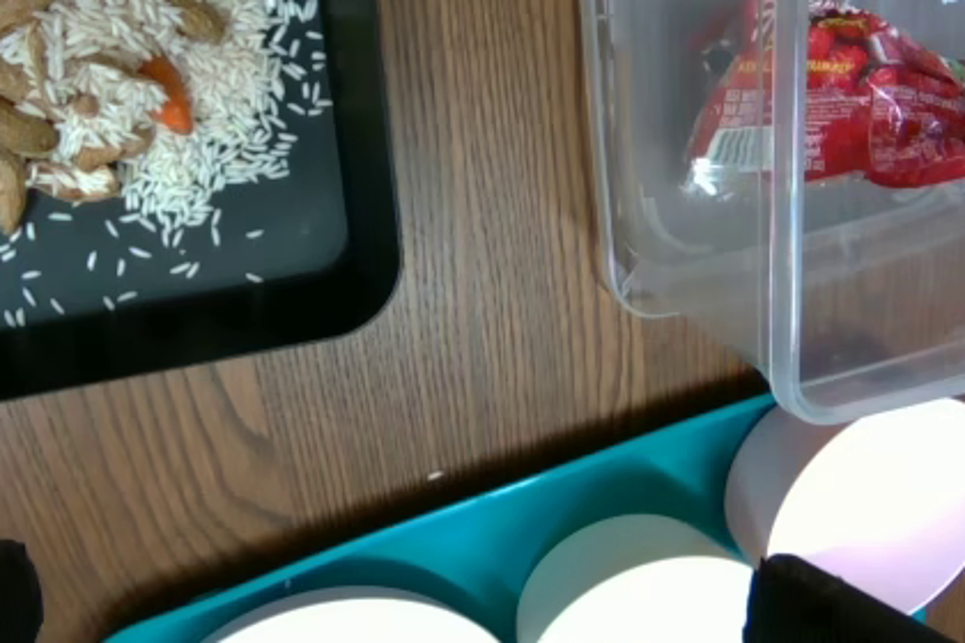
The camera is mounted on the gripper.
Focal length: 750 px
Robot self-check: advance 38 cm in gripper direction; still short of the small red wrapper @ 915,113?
no

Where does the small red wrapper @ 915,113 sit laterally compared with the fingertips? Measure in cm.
19.9 cm right

